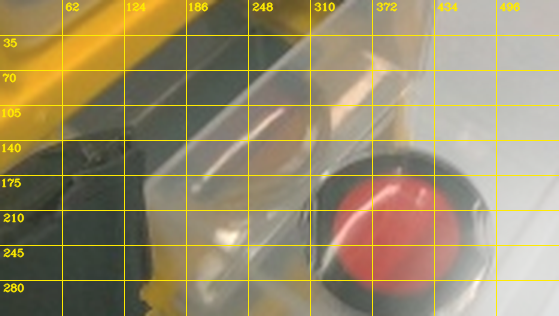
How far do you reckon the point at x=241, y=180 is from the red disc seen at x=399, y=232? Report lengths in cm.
Measured in 3D, the distance from the point at x=241, y=180 to the red disc seen at x=399, y=232 is 6.1cm.
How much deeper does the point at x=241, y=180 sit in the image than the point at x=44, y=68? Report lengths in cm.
From the viewpoint, the point at x=241, y=180 is farther than the point at x=44, y=68 by approximately 3.7cm.
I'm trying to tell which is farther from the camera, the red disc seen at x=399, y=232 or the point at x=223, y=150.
When the red disc seen at x=399, y=232 and the point at x=223, y=150 are compared by camera distance, the farther is the red disc seen at x=399, y=232.
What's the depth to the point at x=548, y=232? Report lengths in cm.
Seen from the camera, the point at x=548, y=232 lies at a depth of 12.5cm.
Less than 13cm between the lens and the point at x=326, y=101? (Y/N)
N
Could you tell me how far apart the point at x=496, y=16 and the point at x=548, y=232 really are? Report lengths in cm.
The segment joining the point at x=496, y=16 and the point at x=548, y=232 has a length of 9.3cm.
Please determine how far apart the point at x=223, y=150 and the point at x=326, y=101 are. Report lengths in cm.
A string stretched from the point at x=223, y=150 to the point at x=326, y=101 would measure 4.3cm.
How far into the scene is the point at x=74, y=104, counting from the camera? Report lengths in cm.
The depth of the point at x=74, y=104 is 14.4cm.
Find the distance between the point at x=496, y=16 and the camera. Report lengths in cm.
The point at x=496, y=16 appears at a camera distance of 19.6cm.
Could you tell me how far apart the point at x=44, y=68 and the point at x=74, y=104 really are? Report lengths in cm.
The actual distance between the point at x=44, y=68 and the point at x=74, y=104 is close to 0.9cm.
